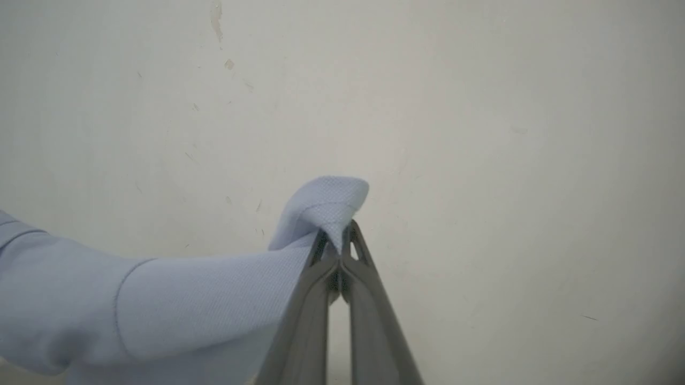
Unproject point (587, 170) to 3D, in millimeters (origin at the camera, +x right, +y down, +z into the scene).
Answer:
(406, -35, 417)

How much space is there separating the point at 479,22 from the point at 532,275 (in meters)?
0.446

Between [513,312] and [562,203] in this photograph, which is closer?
[562,203]

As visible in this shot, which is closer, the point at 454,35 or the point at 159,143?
the point at 454,35

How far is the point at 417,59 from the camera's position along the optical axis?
1.381 feet

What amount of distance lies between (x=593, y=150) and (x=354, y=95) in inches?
15.65

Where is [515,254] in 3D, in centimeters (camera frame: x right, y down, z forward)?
(31.6, 11.2, 46.8)

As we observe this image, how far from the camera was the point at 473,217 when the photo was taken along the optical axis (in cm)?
46.1

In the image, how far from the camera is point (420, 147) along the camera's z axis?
446mm

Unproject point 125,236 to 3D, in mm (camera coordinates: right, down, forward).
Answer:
(-476, 98, 574)

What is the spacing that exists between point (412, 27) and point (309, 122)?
8.84 inches

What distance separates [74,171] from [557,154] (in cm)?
93.3

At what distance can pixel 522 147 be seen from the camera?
1.388ft

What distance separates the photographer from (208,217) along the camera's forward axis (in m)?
0.531

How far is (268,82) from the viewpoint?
45.7cm

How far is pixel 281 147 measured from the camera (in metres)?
0.476

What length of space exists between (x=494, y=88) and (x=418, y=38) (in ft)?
0.472

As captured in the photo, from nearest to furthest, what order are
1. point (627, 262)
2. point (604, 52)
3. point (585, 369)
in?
point (604, 52) < point (627, 262) < point (585, 369)

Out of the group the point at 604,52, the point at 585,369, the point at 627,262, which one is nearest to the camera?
the point at 604,52

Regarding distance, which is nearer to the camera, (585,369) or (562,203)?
(562,203)

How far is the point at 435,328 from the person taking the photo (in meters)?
0.533

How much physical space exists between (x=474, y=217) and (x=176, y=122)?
1.866ft

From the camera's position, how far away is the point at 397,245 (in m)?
0.492
